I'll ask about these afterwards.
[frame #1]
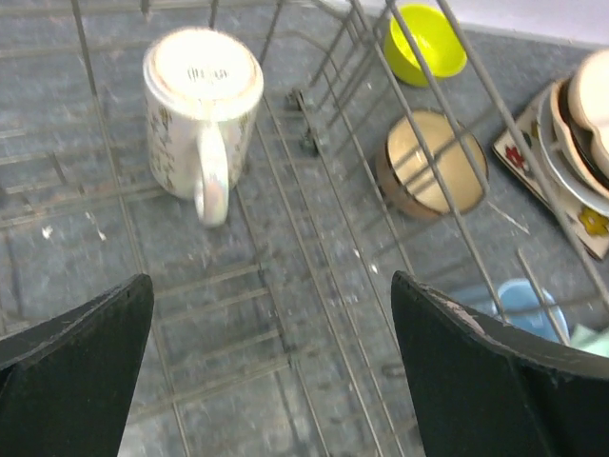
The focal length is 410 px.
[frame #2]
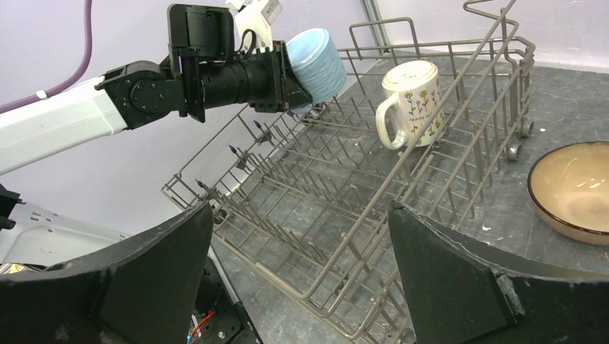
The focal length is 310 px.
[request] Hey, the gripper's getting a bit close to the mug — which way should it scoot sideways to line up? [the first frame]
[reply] left
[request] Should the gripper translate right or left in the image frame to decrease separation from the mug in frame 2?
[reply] right
